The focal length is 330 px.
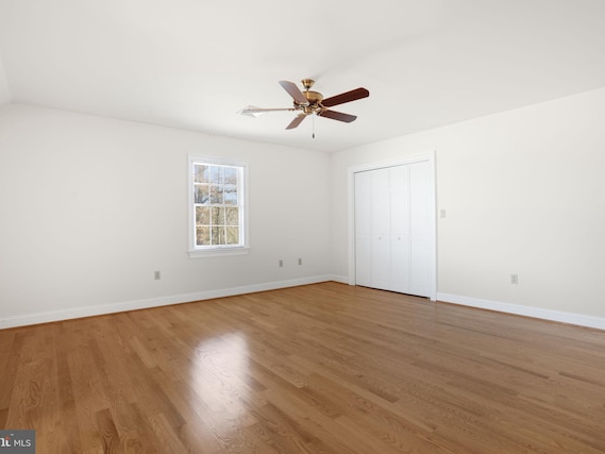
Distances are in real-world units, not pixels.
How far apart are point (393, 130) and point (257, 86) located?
2505mm

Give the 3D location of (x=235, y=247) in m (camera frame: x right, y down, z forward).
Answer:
(-1.10, 0.33, 5.40)

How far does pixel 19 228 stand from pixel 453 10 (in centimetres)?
475

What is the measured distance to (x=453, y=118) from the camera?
4468 millimetres

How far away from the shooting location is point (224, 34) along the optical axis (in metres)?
2.44

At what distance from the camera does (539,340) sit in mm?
3181

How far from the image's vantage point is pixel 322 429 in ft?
5.97

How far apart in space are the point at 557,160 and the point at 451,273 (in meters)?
1.92

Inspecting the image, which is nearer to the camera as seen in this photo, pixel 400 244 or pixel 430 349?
pixel 430 349

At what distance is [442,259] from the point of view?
16.0 ft

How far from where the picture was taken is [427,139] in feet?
16.4

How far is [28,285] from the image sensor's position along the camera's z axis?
3780mm

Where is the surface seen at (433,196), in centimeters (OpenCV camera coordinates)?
(197, -46, 494)

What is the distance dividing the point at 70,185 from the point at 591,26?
5309mm

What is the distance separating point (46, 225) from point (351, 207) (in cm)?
466

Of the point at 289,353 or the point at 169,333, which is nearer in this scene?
the point at 289,353

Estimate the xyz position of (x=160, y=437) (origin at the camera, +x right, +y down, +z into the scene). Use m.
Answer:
(-0.76, 1.13, 1.75)

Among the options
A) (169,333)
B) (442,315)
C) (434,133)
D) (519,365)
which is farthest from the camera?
(434,133)

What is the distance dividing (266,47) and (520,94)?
287 centimetres

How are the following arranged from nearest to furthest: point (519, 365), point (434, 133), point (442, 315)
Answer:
point (519, 365), point (442, 315), point (434, 133)

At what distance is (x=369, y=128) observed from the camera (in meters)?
4.89

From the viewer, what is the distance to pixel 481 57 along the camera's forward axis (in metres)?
2.83
